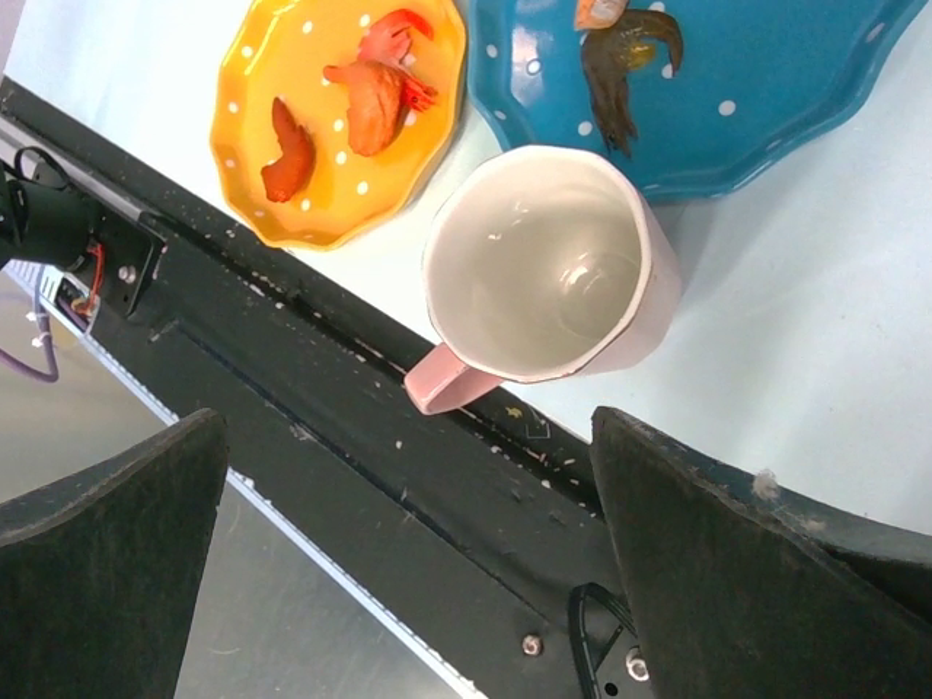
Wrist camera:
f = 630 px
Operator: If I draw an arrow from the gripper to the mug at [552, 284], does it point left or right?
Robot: right
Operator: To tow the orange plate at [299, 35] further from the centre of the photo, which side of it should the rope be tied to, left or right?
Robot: left
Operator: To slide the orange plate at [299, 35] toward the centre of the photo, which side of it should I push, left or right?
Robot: left
